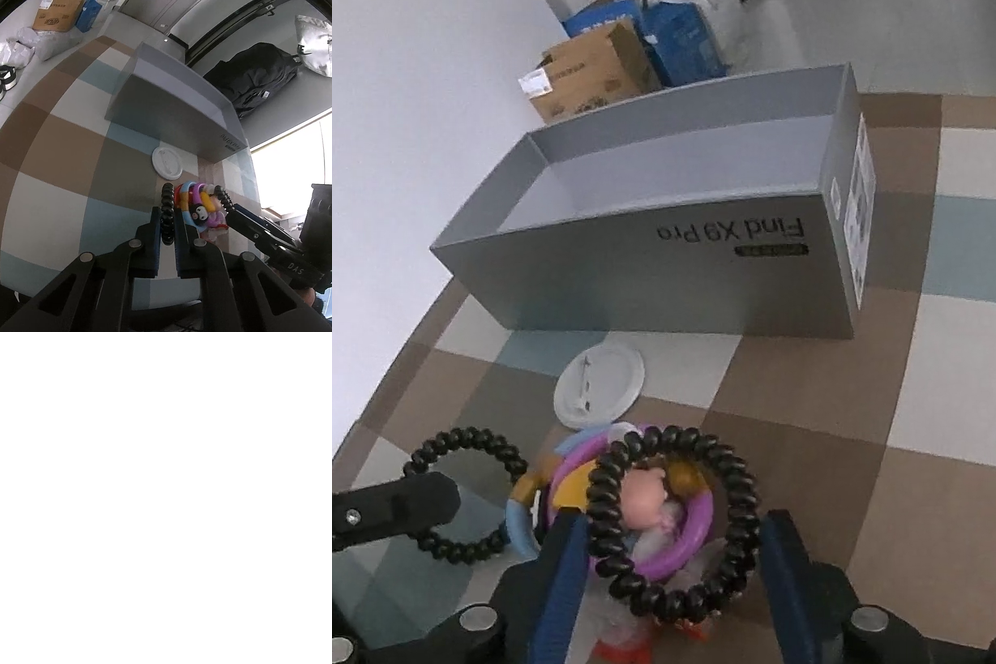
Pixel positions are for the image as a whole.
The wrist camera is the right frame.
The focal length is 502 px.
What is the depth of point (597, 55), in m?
0.902
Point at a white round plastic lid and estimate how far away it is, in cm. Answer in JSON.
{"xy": [601, 382], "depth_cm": 20.2}
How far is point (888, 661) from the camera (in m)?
0.064
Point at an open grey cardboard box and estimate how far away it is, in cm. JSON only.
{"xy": [688, 235], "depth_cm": 15.0}
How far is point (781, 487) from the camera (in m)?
0.148
